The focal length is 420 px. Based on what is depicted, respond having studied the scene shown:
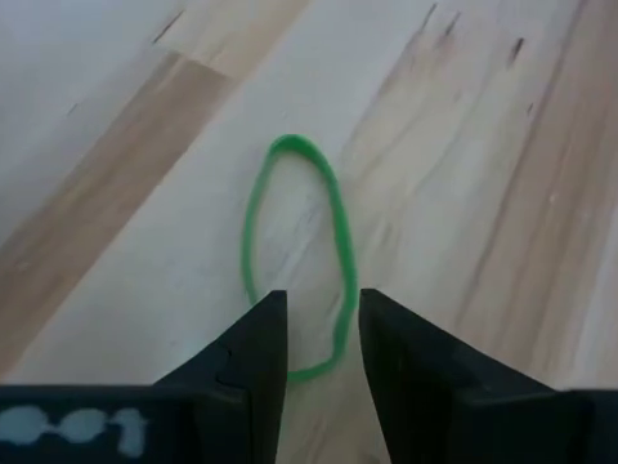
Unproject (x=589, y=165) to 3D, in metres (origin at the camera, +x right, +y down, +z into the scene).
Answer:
(0.095, -0.023, 0.146)

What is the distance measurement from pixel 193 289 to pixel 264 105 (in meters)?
0.07

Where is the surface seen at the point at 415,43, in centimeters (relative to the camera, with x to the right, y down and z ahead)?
(4.1, -7.3, 16.3)

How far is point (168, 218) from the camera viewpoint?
0.13 m

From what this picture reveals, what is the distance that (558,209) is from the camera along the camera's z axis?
0.14m

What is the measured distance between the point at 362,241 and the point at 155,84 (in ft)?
0.30

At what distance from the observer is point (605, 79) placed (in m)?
0.16

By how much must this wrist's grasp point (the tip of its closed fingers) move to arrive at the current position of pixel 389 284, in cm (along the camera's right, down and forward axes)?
(1.8, -0.5, 1.3)

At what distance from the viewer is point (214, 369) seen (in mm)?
64

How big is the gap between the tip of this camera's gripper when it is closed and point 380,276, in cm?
2.2

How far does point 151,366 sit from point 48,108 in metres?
0.10

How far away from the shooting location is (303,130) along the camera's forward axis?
14.3 centimetres

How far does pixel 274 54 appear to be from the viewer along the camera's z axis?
15.6 cm

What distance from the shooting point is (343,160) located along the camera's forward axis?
0.14 meters

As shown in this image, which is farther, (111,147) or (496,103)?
(496,103)

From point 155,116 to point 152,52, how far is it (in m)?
0.03

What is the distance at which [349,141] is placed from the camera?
14.2 cm

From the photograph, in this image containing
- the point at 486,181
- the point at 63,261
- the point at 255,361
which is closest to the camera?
the point at 255,361

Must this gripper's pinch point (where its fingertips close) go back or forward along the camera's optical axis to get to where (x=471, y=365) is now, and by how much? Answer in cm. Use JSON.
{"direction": "back", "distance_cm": 4.3}

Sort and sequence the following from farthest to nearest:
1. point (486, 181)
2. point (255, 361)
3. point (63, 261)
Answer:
point (486, 181) > point (63, 261) > point (255, 361)

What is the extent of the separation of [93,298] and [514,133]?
147mm

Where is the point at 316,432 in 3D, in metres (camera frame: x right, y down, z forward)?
(0.002, 0.051, 0.105)

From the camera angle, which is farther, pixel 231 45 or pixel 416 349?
pixel 231 45

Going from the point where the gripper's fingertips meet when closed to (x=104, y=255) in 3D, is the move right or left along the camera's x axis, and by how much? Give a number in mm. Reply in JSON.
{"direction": "left", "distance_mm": 65}

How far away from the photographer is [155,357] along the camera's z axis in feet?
0.36

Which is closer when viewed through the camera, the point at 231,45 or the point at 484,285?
the point at 484,285

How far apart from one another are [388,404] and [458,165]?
0.285 feet
